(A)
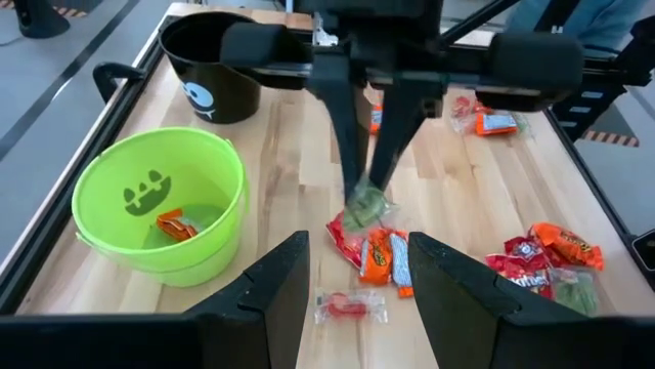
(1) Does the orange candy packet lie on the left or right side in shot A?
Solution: right
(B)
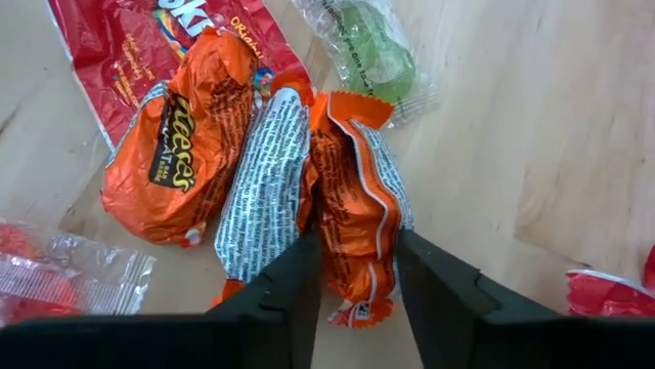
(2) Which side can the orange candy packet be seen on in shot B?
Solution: left
